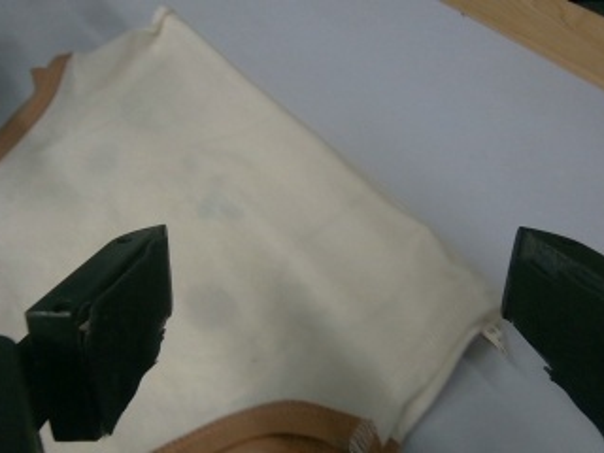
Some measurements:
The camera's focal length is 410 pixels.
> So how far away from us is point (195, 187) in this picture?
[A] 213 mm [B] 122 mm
[A]
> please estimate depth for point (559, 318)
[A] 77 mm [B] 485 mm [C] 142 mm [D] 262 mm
[A]
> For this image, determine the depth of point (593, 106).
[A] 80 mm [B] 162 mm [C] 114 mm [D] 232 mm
[D]
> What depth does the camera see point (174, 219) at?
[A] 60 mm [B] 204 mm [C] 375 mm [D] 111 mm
[B]
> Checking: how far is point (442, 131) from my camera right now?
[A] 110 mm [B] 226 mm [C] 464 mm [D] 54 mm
[B]
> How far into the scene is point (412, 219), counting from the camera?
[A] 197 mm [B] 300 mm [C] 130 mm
[A]
